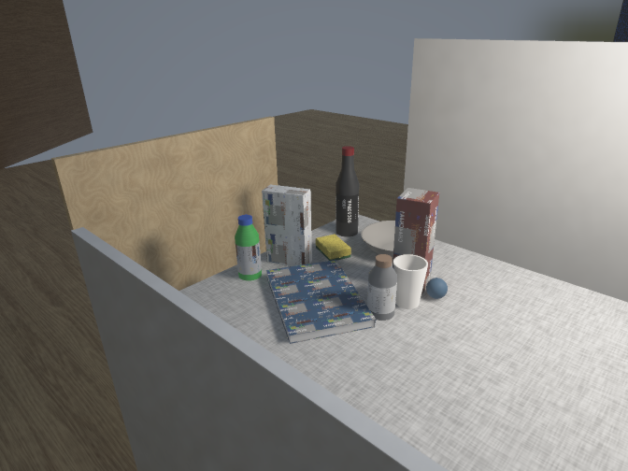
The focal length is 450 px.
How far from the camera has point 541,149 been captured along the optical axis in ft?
3.870

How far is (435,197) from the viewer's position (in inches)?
33.81

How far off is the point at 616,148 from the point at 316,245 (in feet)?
2.505

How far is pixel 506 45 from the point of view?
1.159 metres

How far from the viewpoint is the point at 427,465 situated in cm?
35.1

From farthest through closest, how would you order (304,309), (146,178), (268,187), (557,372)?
(146,178)
(268,187)
(304,309)
(557,372)

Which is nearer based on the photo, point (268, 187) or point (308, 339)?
point (308, 339)

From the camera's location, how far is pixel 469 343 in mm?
781

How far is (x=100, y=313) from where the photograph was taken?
0.816 metres

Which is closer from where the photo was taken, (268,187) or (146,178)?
(268,187)

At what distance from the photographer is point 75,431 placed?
1.545 meters

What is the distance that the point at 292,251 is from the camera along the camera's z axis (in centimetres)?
102.2

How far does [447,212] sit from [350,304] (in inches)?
28.07

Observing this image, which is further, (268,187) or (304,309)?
(268,187)

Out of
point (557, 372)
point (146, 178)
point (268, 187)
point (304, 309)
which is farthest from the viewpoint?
point (146, 178)

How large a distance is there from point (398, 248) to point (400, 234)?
0.104 ft

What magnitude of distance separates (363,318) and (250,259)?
0.940 feet

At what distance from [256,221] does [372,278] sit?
78.0 centimetres

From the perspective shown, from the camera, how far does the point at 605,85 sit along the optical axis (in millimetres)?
1036

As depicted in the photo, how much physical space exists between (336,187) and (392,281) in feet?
1.299

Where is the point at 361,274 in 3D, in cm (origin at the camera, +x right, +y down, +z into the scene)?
(10.6, 8.8, 100.4)

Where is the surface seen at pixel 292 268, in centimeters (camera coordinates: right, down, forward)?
(-4.7, 7.4, 99.6)

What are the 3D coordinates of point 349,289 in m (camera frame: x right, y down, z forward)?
(0.074, 0.110, 0.915)
